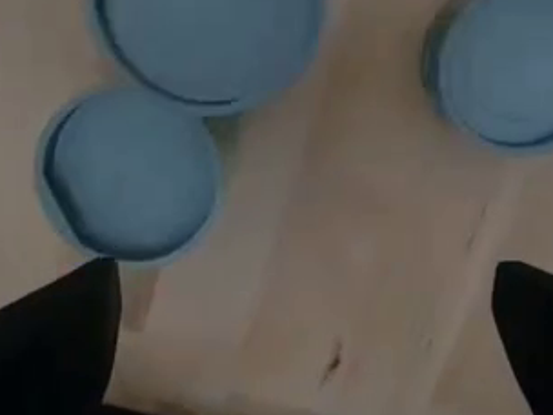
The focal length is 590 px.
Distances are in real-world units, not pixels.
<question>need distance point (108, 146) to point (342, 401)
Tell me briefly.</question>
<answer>The distance is about 0.171 m.</answer>
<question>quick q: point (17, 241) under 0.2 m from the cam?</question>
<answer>no</answer>
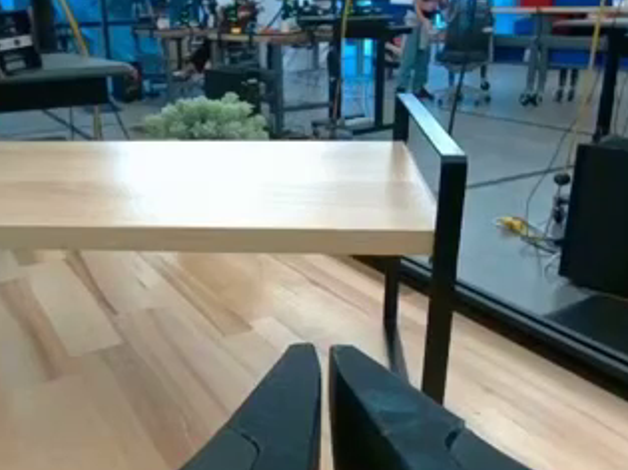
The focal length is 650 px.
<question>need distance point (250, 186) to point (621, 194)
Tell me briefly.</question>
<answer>The distance is about 2.388 m.</answer>
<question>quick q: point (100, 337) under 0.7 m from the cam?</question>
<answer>yes</answer>
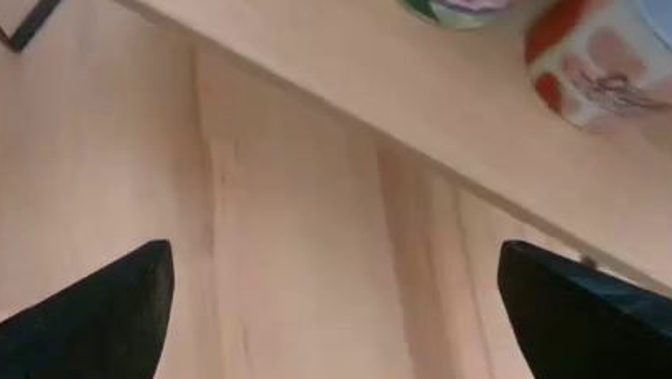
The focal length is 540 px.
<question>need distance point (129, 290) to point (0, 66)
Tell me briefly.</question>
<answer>The distance is about 0.307 m.</answer>
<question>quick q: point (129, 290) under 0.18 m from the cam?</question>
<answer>yes</answer>
